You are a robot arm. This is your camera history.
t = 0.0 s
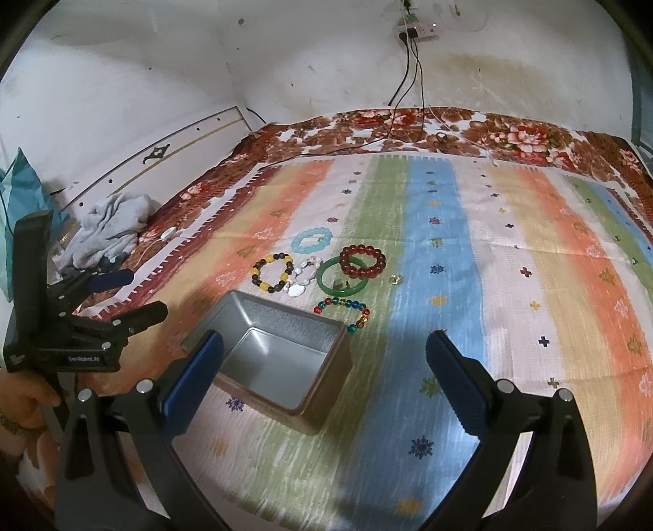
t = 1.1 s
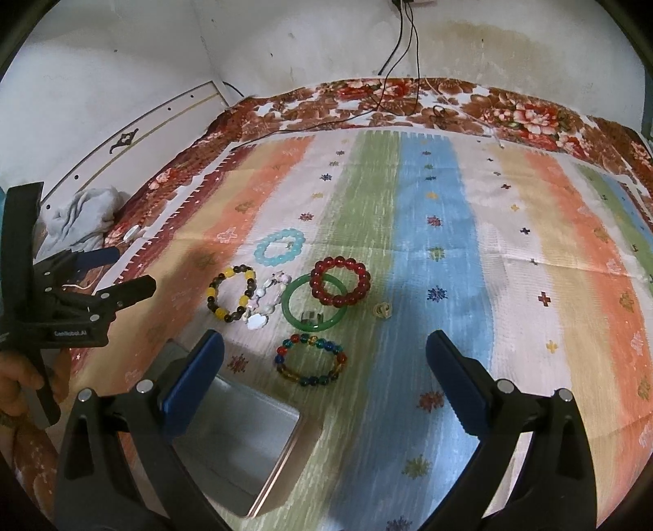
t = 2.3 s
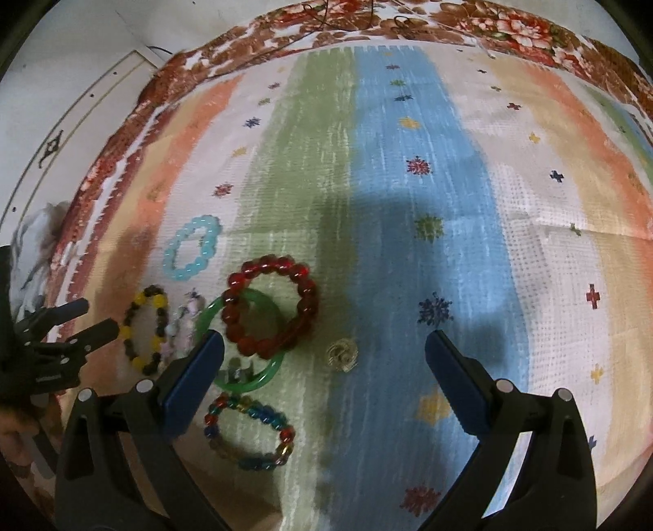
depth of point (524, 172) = 16.0 centimeters
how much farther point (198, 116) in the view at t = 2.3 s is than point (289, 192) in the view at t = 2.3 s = 13.6 centimeters
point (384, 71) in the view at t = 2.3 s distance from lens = 27.4 centimeters
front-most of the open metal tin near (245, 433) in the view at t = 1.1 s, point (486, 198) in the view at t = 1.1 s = the open metal tin near (245, 433) in the view at t = 1.1 s
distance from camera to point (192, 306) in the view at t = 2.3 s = 18.9 centimeters
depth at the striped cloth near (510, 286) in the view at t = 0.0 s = 26.9 centimeters
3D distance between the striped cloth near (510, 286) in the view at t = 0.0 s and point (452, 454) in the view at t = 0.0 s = 22.7 centimeters
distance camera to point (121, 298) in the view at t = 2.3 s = 21.6 centimeters
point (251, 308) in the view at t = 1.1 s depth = 28.4 centimeters
